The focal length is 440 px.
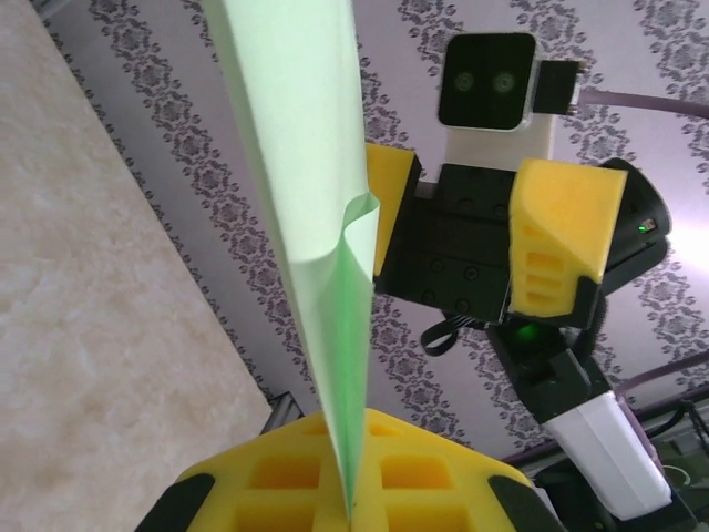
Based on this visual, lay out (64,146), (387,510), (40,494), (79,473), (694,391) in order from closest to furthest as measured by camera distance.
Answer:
(387,510) < (40,494) < (79,473) < (64,146) < (694,391)

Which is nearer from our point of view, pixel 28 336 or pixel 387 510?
pixel 387 510

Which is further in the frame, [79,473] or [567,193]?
[79,473]

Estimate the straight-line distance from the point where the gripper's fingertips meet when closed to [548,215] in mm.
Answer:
73

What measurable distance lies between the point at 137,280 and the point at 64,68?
1.053 feet

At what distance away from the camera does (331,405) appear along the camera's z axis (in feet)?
0.190

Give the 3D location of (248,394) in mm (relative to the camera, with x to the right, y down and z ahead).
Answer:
(-144, 181, 635)

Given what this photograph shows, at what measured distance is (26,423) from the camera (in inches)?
12.95

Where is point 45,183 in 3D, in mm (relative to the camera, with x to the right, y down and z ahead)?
(-321, -92, 459)

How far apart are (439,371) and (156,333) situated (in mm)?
442

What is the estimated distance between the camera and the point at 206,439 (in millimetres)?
506

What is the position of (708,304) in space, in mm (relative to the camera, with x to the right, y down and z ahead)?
(535, 51, 639)

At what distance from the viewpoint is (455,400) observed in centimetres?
73.2

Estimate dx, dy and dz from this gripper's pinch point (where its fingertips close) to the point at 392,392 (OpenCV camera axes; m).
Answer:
(0.076, 0.175, 0.647)

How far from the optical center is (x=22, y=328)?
0.362m

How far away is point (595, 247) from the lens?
116 mm

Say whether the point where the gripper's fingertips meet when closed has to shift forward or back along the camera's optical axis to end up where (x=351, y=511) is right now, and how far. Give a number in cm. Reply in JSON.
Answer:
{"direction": "back", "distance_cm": 3.9}

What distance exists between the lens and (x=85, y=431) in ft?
1.218

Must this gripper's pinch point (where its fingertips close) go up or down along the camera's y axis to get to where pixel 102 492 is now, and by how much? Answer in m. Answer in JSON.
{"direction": "down", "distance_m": 0.152}

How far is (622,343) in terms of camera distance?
667 mm

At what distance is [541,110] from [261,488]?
176 mm

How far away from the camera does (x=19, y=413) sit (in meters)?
0.328

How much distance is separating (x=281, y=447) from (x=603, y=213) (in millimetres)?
98

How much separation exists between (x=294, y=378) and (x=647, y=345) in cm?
56.3

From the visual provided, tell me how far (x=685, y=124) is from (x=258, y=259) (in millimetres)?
641

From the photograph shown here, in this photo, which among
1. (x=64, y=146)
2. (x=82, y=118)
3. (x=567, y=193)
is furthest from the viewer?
(x=82, y=118)

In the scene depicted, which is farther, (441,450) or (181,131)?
(181,131)
